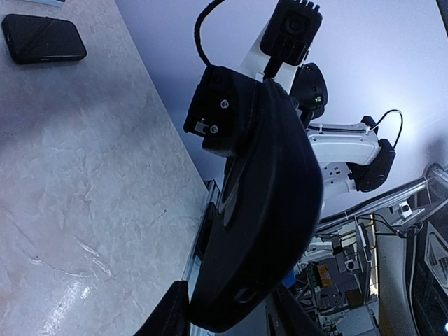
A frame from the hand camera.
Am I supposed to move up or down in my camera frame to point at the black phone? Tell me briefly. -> Go up to aim at the black phone.
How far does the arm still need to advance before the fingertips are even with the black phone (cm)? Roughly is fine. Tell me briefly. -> 21 cm or so.
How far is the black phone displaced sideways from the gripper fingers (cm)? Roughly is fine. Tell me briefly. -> For the black phone: 24 cm left.
